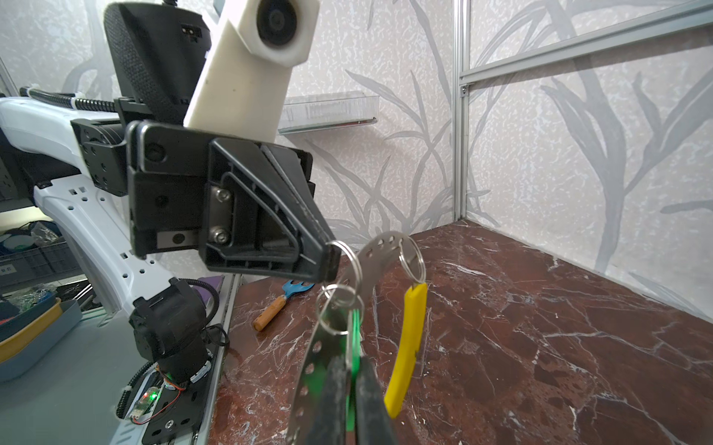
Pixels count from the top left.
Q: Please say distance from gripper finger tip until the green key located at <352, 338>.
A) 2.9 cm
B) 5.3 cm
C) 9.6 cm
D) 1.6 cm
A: D) 1.6 cm
